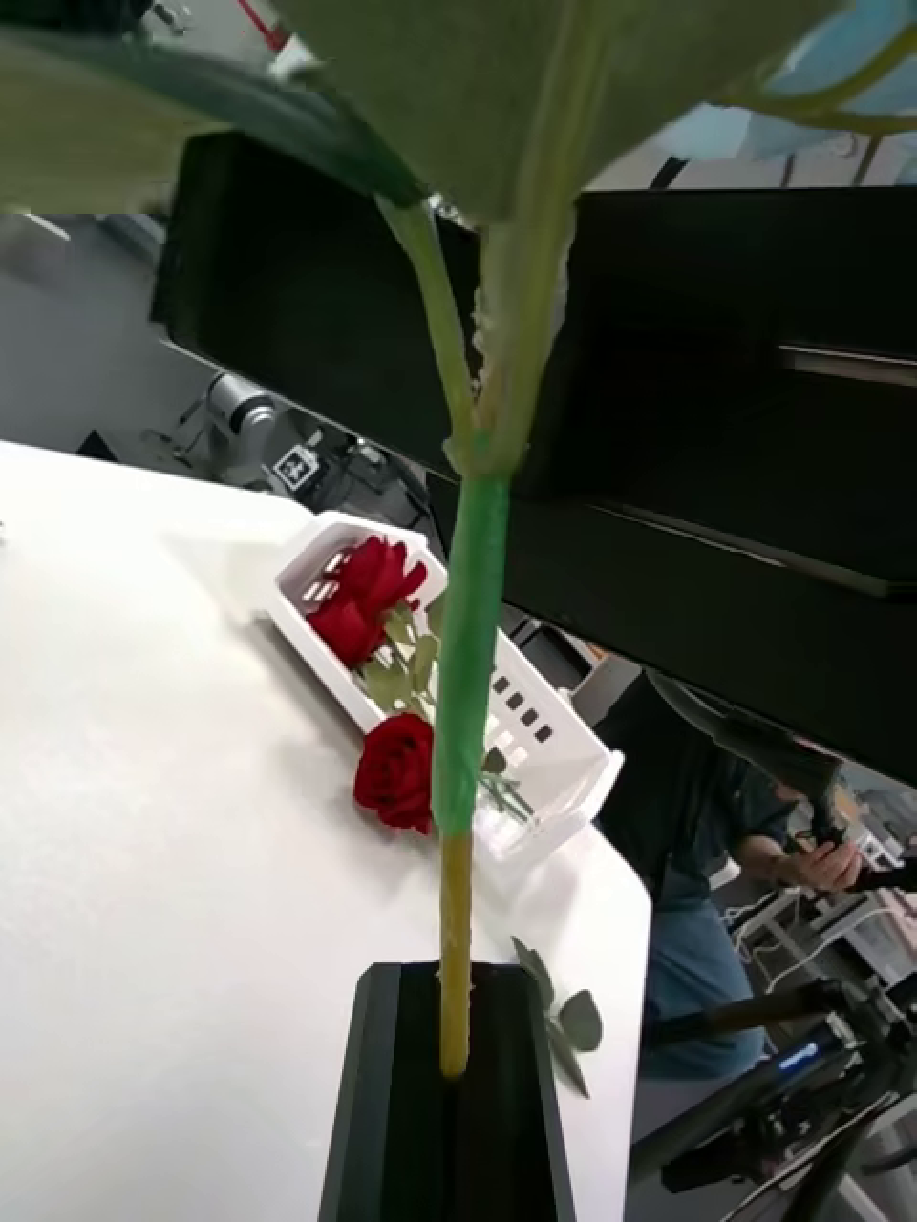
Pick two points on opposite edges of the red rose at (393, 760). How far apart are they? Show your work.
Real span ≈ 8.6 cm
Edge pixels: (392, 825), (394, 716)
Apparent span = √((394 - 392)² + (825 - 716)²) = 109 px
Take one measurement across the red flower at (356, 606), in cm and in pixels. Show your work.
Real span ≈ 11.6 cm
Edge pixels: (325, 638), (406, 557)
Apparent span = √((406 - 325)² + (638 - 557)²) = 115 px
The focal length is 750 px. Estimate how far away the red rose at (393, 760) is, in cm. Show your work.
Distance from the camera = focal length × real span / apparent span = 750 × 8.6 / 109 = 59.2 cm
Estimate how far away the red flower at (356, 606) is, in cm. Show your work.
Distance from the camera = focal length × real span / apparent span = 750 × 11.6 / 115 = 75.7 cm
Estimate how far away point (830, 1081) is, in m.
0.994
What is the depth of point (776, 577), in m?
0.096
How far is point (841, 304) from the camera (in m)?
0.086
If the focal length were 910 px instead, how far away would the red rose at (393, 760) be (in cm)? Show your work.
Distance from the camera = focal length × real span / apparent span = 910 × 8.6 / 109 = 71.8 cm
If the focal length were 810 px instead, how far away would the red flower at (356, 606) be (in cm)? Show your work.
Distance from the camera = focal length × real span / apparent span = 810 × 11.6 / 115 = 81.7 cm
